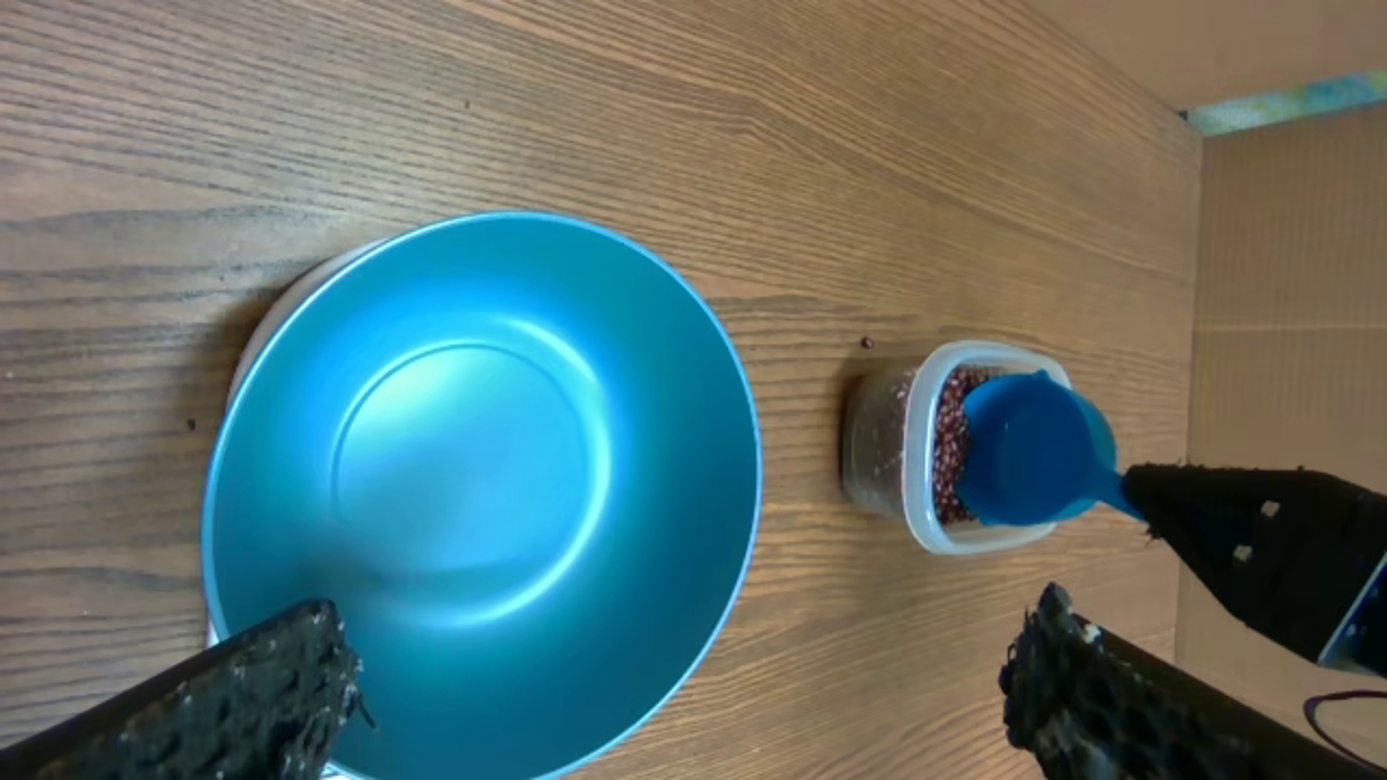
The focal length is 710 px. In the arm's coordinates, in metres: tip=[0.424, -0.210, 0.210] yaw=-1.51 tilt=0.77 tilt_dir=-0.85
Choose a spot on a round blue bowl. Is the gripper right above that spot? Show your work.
Round blue bowl: at (484, 477)
Going straight down, the gripper lands at: (368, 482)
Gap right in the picture ≈ 0.040 m
Gap up in the picture ≈ -0.001 m
Picture right, in the arm's axes = (cos(yaw), sin(yaw)) = (cos(-1.51), sin(-1.51)) = (0.061, -0.998)
Picture up, in the arm's axes = (-sin(yaw), cos(yaw)) = (0.998, 0.061)
Move = gap right × picture right + gap up × picture up = 0.040 × (0.061, -0.998) + (-0.001) × (0.998, 0.061) = (0.001, -0.040) m
Goal = tip + move = (0.424, -0.210) + (0.001, -0.040) = (0.425, -0.250) m
Distance to move = √(0.001² + (-0.040)²) = 0.040 m
Lined up (within 0.02 m)? 0.040 ≥ 0.02, so no
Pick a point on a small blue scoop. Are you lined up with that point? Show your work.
Small blue scoop: at (1043, 451)
Going straight down, the gripper lands at: (368, 482)
Gap right in the picture ≈ 0.329 m
Gap up in the picture ≈ -0.002 m
Picture right, in the arm's axes = (cos(yaw), sin(yaw)) = (cos(-1.51), sin(-1.51)) = (0.061, -0.998)
Picture up, in the arm's axes = (-sin(yaw), cos(yaw)) = (0.998, 0.061)
Move = gap right × picture right + gap up × picture up = 0.329 × (0.061, -0.998) + (-0.002) × (0.998, 0.061) = (0.018, -0.328) m
Goal = tip + move = (0.424, -0.210) + (0.018, -0.328) = (0.442, -0.538) m
Distance to move = √(0.018² + (-0.328)²) = 0.328 m
Lined up (within 0.02 m)? 0.328 ≥ 0.02, so no
